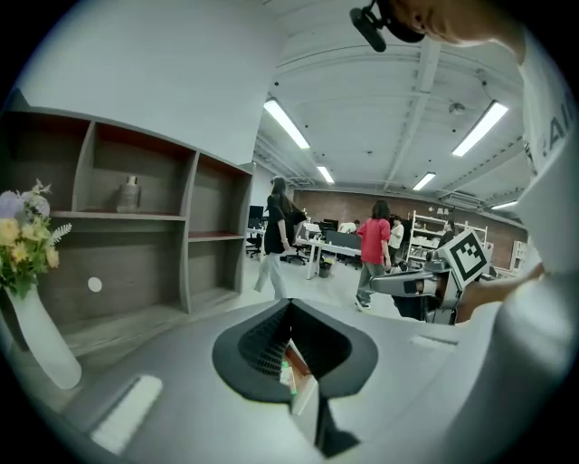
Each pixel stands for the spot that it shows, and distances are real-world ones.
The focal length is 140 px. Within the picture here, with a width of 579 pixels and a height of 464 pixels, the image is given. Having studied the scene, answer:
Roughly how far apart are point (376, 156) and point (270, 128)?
2.456 meters

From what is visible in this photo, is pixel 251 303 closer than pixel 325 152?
Yes

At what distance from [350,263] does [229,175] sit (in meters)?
4.278

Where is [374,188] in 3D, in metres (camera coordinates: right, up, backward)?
(3.036, 1.513, -4.222)

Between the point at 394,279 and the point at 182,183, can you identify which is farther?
the point at 182,183

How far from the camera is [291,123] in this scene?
1597 millimetres

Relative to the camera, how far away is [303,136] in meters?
1.903

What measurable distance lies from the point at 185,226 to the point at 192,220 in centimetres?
14.6

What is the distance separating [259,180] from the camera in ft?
13.734

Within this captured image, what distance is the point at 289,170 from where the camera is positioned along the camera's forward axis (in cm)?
446.4

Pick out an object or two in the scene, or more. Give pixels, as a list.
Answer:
- box [292, 368]

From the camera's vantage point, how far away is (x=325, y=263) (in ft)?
9.312

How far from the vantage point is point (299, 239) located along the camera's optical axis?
8.541ft

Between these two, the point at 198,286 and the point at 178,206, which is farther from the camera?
the point at 198,286

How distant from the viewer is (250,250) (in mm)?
3806

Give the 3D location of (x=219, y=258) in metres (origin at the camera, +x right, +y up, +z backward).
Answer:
(-0.327, -0.129, -0.609)

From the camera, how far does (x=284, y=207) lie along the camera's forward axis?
134.9 centimetres

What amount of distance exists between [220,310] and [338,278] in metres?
2.812
